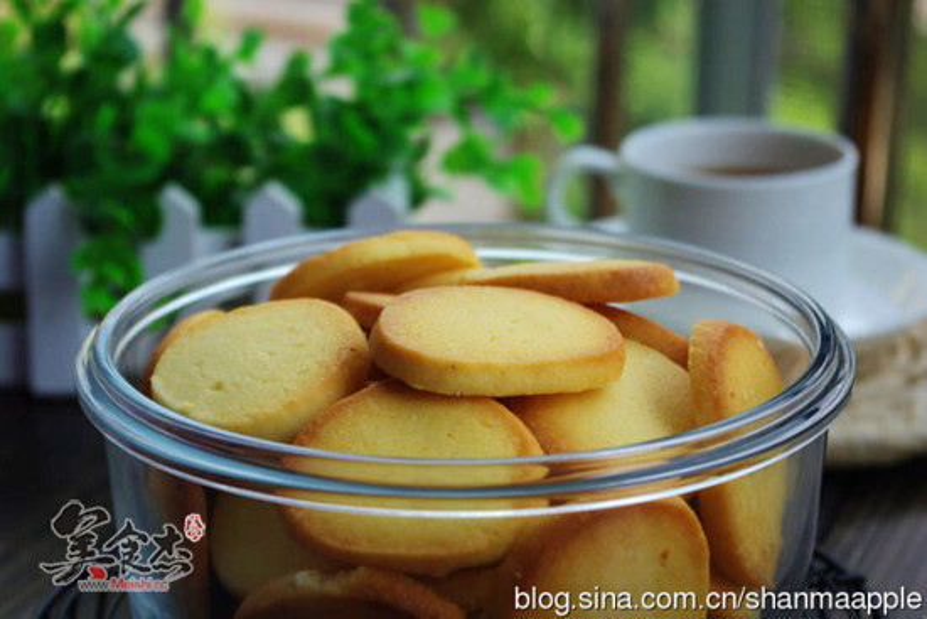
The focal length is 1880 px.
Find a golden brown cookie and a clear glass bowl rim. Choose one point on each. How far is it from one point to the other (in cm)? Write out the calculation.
Golden brown cookie: pixel (417, 439), depth: about 37.2 cm
Clear glass bowl rim: pixel (622, 461), depth: about 35.3 cm
Difference in the image plane: about 3.9 cm
Depth difference = 37.2 - 35.3 = 1.9 cm
Distance = sqrt(difference in the image plane^2 + depth difference^2) = sqrt(3.9^2 + 1.9^2) = 4.3 cm
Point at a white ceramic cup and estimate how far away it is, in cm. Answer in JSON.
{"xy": [732, 193], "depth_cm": 60.1}
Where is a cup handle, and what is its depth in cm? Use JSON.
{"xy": [568, 172], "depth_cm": 71.0}
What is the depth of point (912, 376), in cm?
60.7
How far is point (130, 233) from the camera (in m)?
0.643
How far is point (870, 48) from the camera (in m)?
0.885
